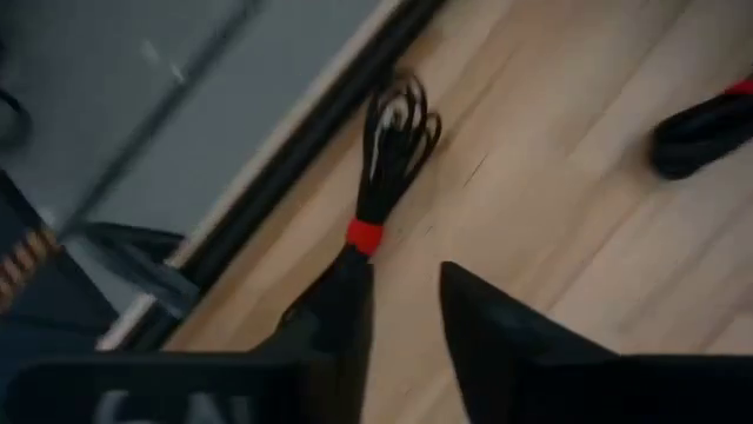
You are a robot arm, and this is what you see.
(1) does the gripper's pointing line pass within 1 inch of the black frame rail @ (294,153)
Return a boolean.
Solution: False
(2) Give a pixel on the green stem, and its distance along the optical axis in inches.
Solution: I can't spot any green stem.
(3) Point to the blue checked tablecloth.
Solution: I can't tell, because I don't see any blue checked tablecloth.
